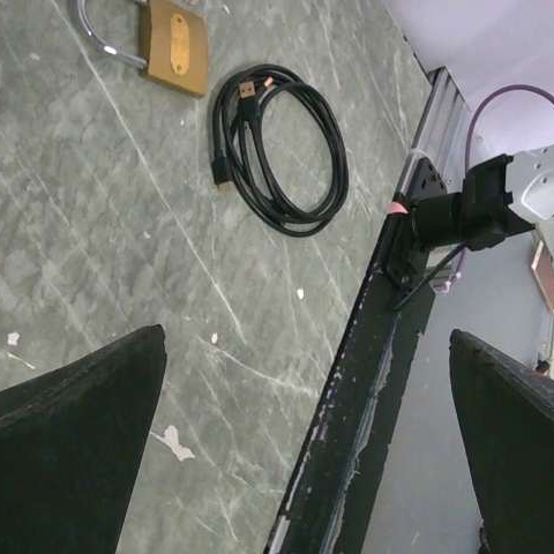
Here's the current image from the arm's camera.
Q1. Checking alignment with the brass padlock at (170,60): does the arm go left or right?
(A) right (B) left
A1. B

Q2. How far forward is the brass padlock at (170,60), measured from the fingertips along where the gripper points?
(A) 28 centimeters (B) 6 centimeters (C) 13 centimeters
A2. A

